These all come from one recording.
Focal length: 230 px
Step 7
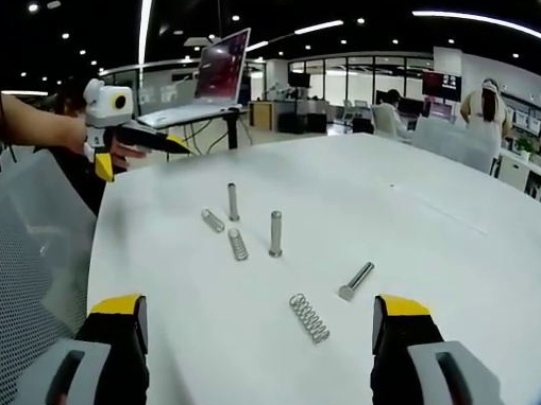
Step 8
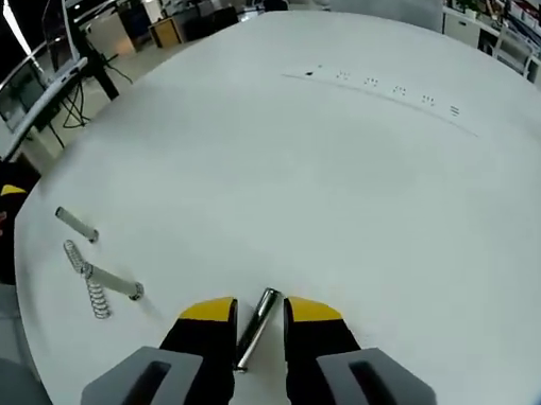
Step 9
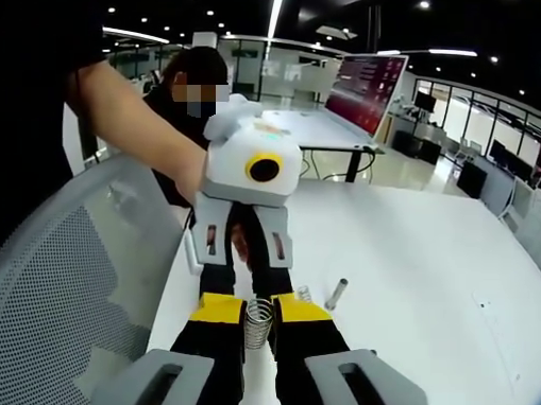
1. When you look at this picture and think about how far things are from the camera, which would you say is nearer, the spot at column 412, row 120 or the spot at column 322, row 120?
the spot at column 322, row 120
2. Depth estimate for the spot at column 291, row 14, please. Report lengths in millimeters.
~3583 mm
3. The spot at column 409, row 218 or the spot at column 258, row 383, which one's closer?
the spot at column 258, row 383
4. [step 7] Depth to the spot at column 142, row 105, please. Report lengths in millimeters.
~4735 mm
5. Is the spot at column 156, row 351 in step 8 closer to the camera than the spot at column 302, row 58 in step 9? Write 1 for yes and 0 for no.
1
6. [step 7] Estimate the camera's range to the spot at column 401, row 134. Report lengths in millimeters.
~2215 mm
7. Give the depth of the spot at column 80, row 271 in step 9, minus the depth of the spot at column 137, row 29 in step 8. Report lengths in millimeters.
-3300 mm
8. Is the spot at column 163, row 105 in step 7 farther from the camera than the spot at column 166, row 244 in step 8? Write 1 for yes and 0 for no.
1
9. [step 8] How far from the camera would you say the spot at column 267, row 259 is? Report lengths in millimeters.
~156 mm
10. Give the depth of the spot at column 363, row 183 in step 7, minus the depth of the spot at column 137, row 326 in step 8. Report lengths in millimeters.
346 mm
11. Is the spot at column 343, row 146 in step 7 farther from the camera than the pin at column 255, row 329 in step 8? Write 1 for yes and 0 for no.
1
